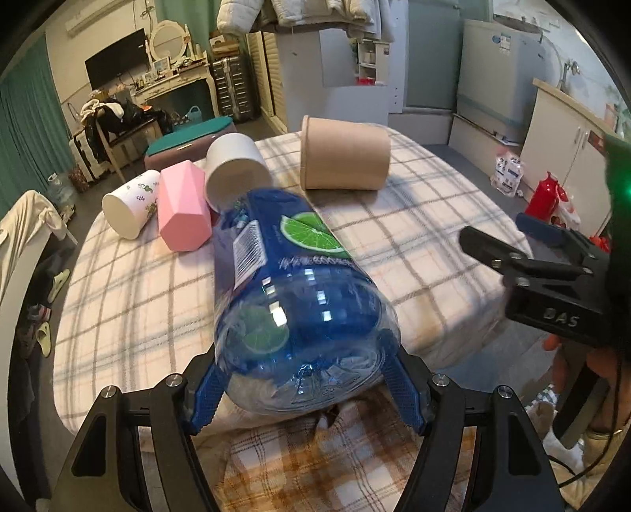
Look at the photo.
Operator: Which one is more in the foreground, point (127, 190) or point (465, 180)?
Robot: point (127, 190)
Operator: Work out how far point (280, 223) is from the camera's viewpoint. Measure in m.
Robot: 0.106 m
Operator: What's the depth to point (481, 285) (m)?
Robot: 0.174 m
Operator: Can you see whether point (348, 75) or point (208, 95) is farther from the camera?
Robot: point (208, 95)
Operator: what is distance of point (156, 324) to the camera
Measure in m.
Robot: 0.180 m
